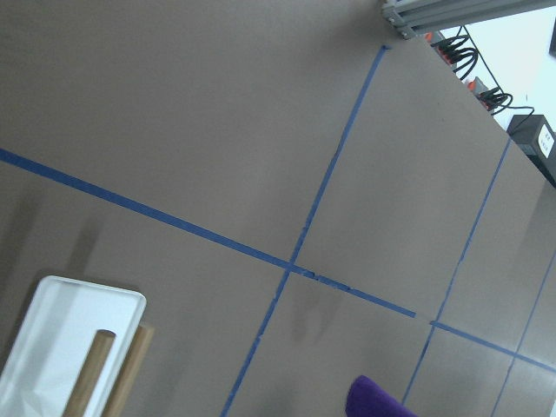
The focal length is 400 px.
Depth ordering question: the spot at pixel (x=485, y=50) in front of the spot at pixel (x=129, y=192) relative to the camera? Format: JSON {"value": false}
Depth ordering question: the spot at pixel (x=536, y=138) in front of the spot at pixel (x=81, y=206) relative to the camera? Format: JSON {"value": false}
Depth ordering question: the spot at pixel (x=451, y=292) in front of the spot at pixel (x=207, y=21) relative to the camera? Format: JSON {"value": false}
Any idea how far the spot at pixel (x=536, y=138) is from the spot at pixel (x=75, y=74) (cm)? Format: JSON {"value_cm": 99.0}
